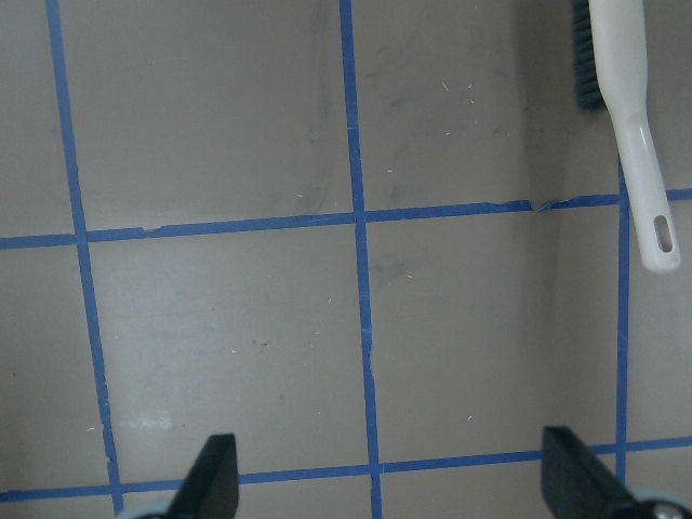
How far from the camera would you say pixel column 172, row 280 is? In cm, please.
44.5 centimetres

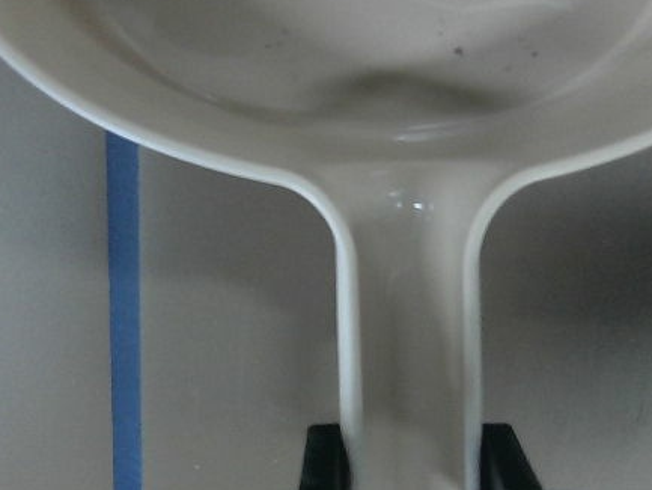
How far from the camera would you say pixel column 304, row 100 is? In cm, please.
20.3 centimetres

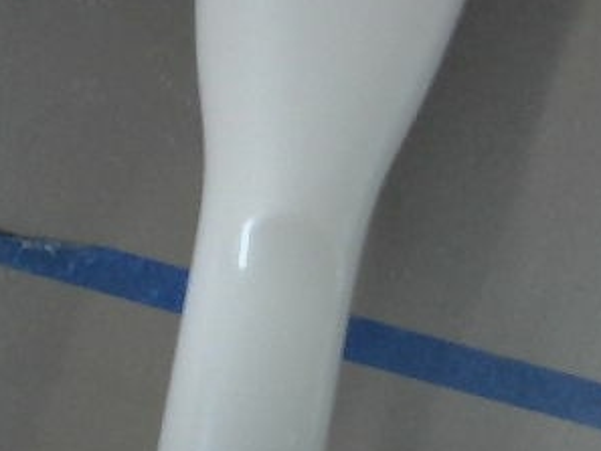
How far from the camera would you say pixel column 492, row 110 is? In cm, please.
18.5 centimetres

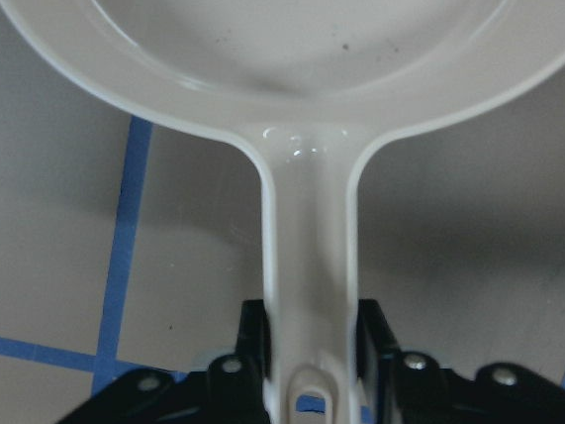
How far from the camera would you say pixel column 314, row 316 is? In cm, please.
15.5 centimetres

